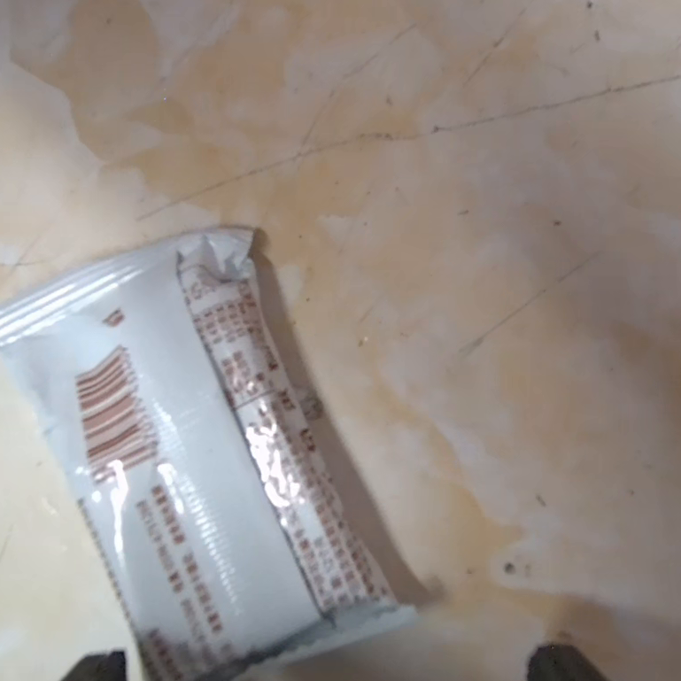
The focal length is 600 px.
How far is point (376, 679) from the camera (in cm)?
11.3
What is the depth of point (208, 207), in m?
0.125
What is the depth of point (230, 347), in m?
0.104
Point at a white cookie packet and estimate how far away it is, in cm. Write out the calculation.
Location: (141, 355)
Endpoints: (86, 520), (308, 425)
Span in the image = sqrt((308 - 86)^2 + (520 - 425)^2) = 241 px
True span: about 4.1 cm
Depth = focal length * true span / span in the image = 600 * 4.1 / 241 = 10.2 cm
